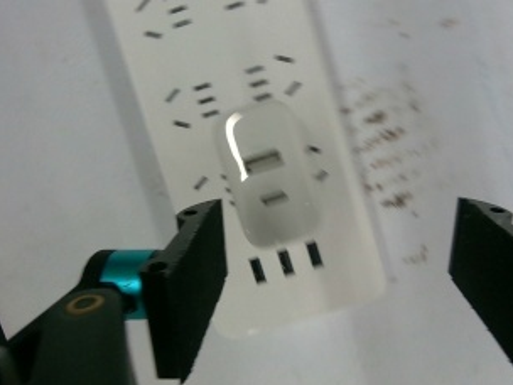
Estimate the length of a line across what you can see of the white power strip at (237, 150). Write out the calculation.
True span ≈ 8.7 cm
Edges: (162, 173), (341, 119)
Span in the image = √((341 − 162)² + (173 − 119)²) = 187 px
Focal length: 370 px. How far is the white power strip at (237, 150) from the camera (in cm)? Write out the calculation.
Depth = focal length × true span ÷ span in the image = 370 × 8.7 ÷ 187 = 17.2 cm
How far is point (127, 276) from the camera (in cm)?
7.7
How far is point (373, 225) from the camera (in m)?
0.198
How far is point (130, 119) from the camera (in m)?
0.197
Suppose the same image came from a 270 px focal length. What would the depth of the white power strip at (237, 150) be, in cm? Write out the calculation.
Depth = focal length × true span ÷ span in the image = 270 × 8.7 ÷ 187 = 12.6 cm
